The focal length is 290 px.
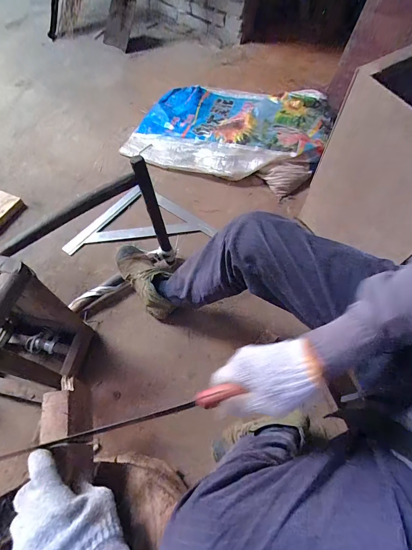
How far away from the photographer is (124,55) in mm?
1632

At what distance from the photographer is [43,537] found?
0.996ft

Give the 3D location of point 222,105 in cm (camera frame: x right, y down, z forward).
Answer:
(7.9, -79.2, 134.9)

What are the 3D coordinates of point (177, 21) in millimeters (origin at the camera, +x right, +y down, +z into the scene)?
(-172, -1537, 1751)

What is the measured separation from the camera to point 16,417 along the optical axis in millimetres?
753

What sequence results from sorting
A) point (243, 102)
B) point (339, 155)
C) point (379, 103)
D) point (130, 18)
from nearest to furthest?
point (379, 103)
point (339, 155)
point (243, 102)
point (130, 18)

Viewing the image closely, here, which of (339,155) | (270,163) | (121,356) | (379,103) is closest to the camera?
(379,103)

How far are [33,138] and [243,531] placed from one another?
171.1 centimetres

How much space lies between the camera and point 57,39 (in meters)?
1.730

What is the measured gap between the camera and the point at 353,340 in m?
0.317

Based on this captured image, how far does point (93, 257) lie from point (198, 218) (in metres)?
0.410

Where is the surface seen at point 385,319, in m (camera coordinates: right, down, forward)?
(0.199, 0.049, 0.321)

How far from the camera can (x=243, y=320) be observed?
0.903 metres

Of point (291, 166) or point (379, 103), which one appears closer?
point (379, 103)

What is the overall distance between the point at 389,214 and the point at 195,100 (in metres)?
1.031

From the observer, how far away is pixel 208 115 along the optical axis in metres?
1.328

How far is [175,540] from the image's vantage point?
0.872 feet

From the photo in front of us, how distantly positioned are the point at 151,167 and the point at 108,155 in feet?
0.720

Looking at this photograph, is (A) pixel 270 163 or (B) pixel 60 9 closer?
(A) pixel 270 163

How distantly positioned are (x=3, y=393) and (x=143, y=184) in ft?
2.143

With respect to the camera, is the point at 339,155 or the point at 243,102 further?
the point at 243,102

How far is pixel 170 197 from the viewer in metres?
1.136

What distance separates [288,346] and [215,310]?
573 mm
